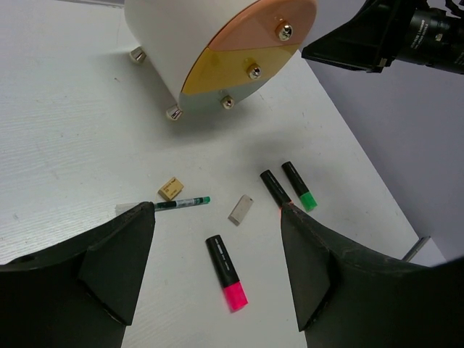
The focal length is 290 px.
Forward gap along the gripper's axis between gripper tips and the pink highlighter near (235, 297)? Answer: 1.5 inches.
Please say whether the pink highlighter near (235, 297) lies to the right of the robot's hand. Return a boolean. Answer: True
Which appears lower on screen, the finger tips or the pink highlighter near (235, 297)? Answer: The pink highlighter near (235, 297).
